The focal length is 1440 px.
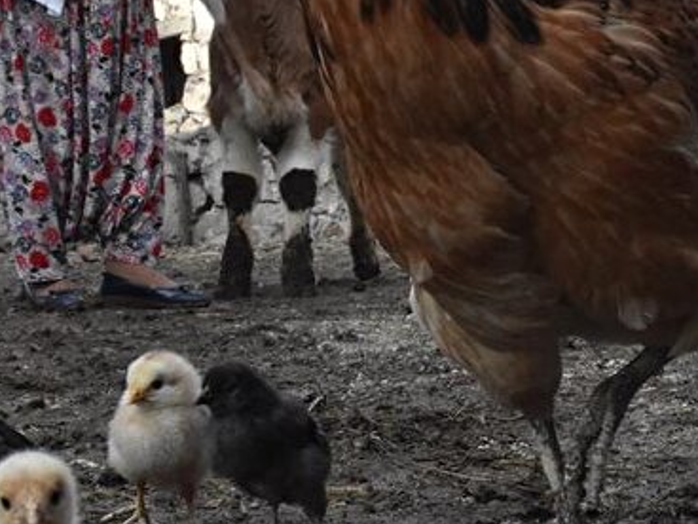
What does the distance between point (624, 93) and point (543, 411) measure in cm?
75

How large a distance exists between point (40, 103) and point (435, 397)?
2468mm

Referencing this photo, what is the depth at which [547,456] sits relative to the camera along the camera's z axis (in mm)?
3168

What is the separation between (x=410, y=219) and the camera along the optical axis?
8.98ft

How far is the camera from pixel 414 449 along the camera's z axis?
421 centimetres

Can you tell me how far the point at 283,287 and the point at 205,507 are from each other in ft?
12.0

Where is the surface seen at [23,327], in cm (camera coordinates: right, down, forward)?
(-138, 27, 631)

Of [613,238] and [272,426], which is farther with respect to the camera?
[272,426]

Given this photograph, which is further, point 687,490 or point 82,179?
point 82,179

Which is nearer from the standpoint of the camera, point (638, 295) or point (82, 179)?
point (638, 295)

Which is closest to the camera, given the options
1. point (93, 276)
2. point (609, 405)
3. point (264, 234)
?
point (609, 405)

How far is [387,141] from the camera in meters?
2.70

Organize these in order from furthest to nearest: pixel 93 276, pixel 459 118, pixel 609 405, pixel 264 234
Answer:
pixel 264 234
pixel 93 276
pixel 609 405
pixel 459 118

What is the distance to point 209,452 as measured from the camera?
3.41 meters

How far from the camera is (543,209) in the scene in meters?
2.67

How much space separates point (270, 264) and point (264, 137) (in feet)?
8.50

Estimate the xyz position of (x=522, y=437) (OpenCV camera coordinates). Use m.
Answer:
(0.52, 0.52, 4.28)

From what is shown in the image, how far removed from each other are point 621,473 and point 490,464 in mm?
376

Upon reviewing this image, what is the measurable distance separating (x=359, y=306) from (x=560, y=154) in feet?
14.3

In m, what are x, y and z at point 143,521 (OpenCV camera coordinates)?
(-0.49, 0.63, 3.58)

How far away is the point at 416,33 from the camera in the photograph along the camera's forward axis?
2628 millimetres

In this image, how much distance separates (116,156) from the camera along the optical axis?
6522mm

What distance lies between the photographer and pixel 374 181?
2.80 m
